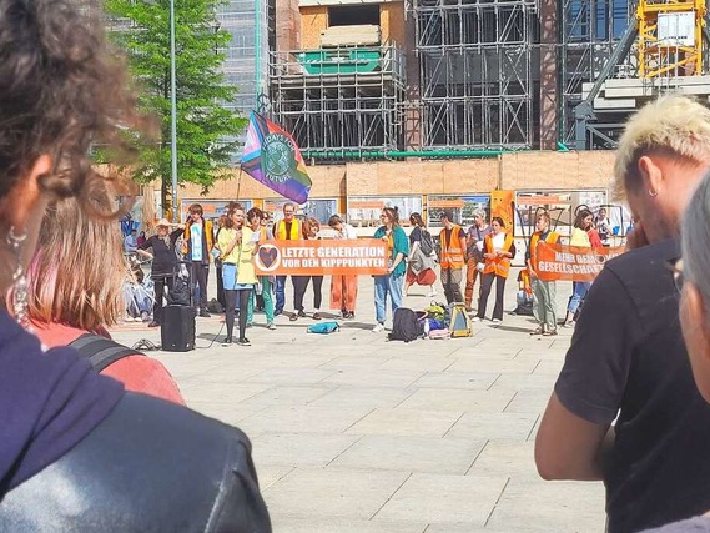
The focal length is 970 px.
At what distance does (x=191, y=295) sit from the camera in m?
14.8

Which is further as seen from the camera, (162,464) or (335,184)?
(335,184)

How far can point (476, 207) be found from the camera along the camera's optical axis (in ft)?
113

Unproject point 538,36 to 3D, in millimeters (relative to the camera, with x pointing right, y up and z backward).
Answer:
(8564, 10720, -45255)

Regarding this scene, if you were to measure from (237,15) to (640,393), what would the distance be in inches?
1819

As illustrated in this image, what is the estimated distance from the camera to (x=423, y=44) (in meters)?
46.0

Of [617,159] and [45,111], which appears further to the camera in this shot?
[617,159]

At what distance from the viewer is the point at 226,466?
1.13m

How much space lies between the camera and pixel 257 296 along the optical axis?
60.0ft

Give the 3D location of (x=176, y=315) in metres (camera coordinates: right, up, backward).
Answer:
(-2.25, -0.61, -12.33)

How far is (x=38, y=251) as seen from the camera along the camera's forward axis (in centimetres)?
205

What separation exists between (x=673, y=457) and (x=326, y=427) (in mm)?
5596

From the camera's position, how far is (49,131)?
117 centimetres

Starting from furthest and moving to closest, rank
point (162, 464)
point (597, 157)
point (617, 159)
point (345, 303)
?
point (597, 157) > point (345, 303) > point (617, 159) > point (162, 464)

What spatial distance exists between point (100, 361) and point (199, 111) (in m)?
31.3

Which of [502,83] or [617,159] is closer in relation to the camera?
[617,159]

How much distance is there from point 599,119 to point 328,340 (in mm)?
30771

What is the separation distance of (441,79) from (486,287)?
31.5 metres

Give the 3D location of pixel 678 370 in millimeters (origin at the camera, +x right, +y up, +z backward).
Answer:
(728, -233, -2178)

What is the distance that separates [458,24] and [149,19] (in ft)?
62.7

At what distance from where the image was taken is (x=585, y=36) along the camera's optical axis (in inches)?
1778

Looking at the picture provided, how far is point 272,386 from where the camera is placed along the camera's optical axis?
9.70m

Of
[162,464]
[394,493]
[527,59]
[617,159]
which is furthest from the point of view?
[527,59]
